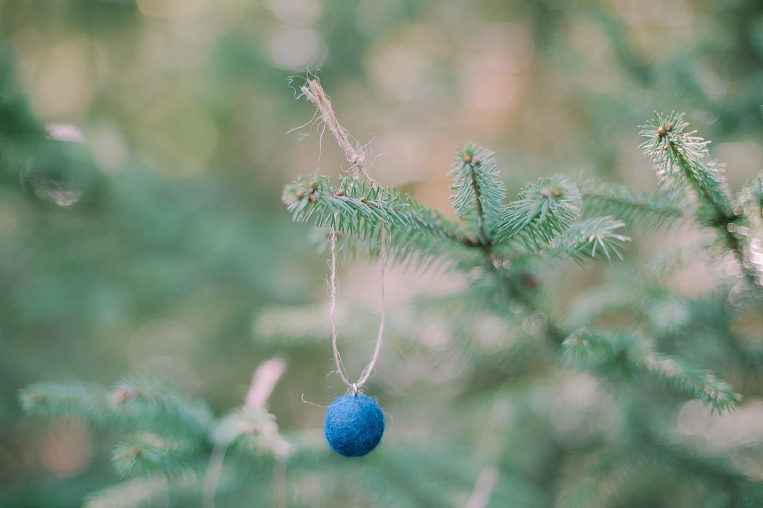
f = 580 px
How far off is the hanging loop of string near <357, 172> from whoever took this picture?
22.3 centimeters
Find the distance between the spot at pixel <338, 432> and the camera.
21.7 centimeters
the depth at the conifer sprig near <123, 406>?
26.1 centimeters
Is the felt ball nearer than 37 centimeters to the camera or not? True or false?
True
Is the spot at pixel <76, 402> farther from the camera than the spot at pixel <559, 236>? True or false?
True
quick q: the spot at pixel <760, 210> under 10 centimeters from the cam? True or false?
False
If you measured straight from the conifer sprig near <123, 406> to the hanging loop of string near <357, 172> with a ruler, what would you get?
15.1 centimeters
Based on this photo, what's the distance between the spot at pixel <338, 432> and the felt ball near <353, 425>?
0.7 centimeters
